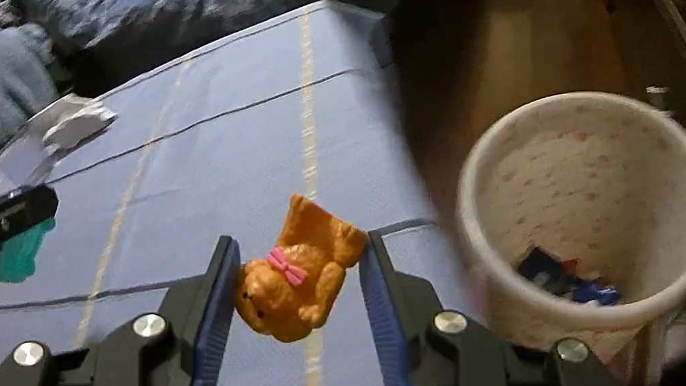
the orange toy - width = 21 millimetres
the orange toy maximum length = 38 millimetres
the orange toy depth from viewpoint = 103 millimetres
